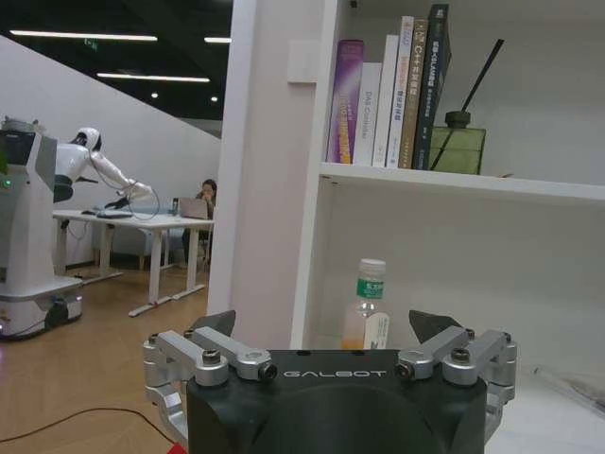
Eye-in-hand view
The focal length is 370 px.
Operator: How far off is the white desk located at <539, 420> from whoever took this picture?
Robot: 54.3 cm.
